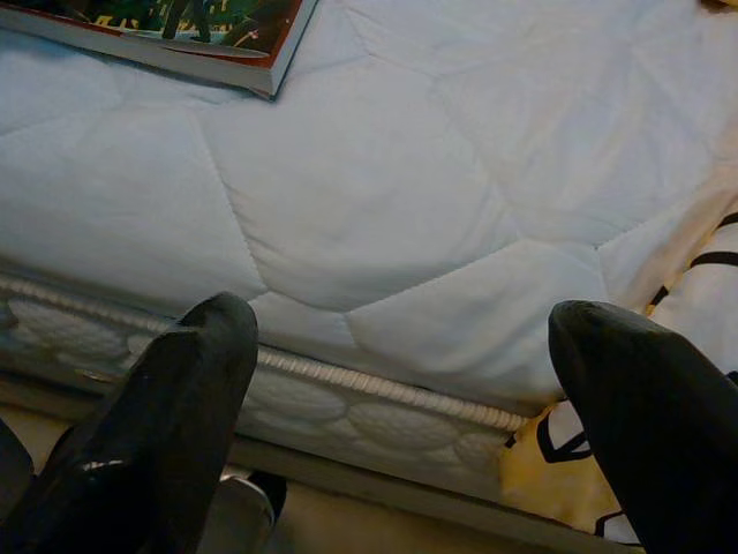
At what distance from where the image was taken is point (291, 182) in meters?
0.201

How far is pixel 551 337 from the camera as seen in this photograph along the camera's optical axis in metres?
0.104

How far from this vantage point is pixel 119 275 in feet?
0.700

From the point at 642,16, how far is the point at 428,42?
13.6 centimetres

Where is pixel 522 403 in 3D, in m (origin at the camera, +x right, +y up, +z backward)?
(0.077, -0.065, -0.234)

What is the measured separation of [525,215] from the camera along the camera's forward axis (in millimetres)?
213

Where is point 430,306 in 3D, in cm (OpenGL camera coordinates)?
(2.7, -1.4, -20.9)

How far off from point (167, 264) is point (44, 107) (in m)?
0.082

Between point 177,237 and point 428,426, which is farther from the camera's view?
point 428,426

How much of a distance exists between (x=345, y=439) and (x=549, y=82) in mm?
249

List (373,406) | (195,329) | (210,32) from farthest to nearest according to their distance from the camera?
(373,406)
(210,32)
(195,329)

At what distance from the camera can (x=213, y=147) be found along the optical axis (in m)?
0.200

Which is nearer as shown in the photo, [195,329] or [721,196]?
[195,329]

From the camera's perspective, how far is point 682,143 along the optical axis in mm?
230

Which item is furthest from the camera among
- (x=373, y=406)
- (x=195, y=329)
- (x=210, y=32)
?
(x=373, y=406)

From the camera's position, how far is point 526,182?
8.52 inches

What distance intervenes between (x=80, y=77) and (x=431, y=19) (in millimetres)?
172

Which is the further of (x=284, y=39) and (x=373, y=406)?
(x=373, y=406)

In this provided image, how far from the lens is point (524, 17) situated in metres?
0.257

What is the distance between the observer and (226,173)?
19.9 centimetres

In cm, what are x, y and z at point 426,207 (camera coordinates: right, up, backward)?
(2.5, 3.0, -20.7)

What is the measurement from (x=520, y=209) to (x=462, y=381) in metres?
0.087

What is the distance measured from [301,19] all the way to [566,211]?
15.3 centimetres
